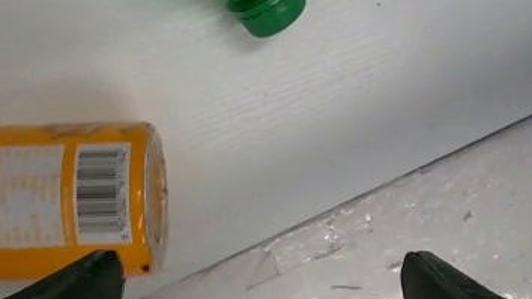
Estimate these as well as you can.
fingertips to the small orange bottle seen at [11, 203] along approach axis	5.0 centimeters
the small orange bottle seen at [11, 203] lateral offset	left by 9.1 centimeters
